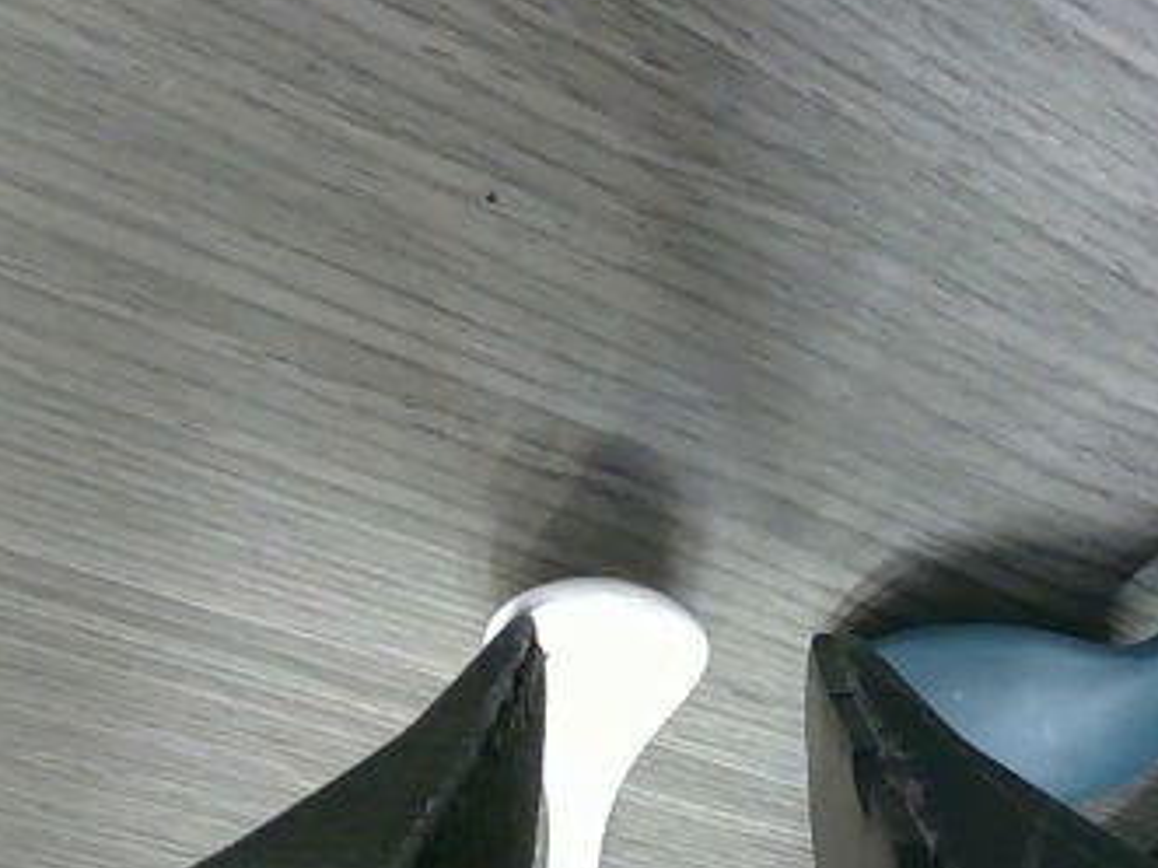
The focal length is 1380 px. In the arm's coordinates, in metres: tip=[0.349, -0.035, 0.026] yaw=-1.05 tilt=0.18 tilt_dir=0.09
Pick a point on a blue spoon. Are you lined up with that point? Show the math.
Blue spoon: at (1065, 684)
Spot straight below the gripper: (679, 577)
Gap right in the picture ≈ 0.043 m
Gap up in the picture ≈ -0.007 m
Picture right, in the arm's axes = (cos(yaw), sin(yaw)) = (cos(-1.05), sin(-1.05)) = (0.498, -0.867)
Picture up, in the arm's axes = (-sin(yaw), cos(yaw)) = (0.867, 0.498)
Move = gap right × picture right + gap up × picture up = 0.043 × (0.498, -0.867) + (-0.007) × (0.867, 0.498) = (0.015, -0.041) m
Goal = tip + move = (0.349, -0.035) + (0.015, -0.041) = (0.364, -0.076) m
Length of the move = √(0.015² + (-0.041)²) = 0.044 m
Lined up (within 0.02 m)? 0.044 ≥ 0.02, so no
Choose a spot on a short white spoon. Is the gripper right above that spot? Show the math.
Short white spoon: at (592, 684)
Spot straight below the gripper: (679, 577)
Gap right in the picture ≈ -0.011 m
Gap up in the picture ≈ -0.012 m
Picture right, in the arm's axes = (cos(yaw), sin(yaw)) = (cos(-1.05), sin(-1.05)) = (0.498, -0.867)
Picture up, in the arm's axes = (-sin(yaw), cos(yaw)) = (0.867, 0.498)
Move = gap right × picture right + gap up × picture up = -0.011 × (0.498, -0.867) + (-0.012) × (0.867, 0.498) = (-0.016, 0.004) m
Goal = tip + move = (0.349, -0.035) + (-0.016, 0.004) = (0.333, -0.031) m
Length of the move = √((-0.016)² + 0.004²) = 0.016 m
Lined up (within 0.02 m)? 0.016 < 0.02, so yes
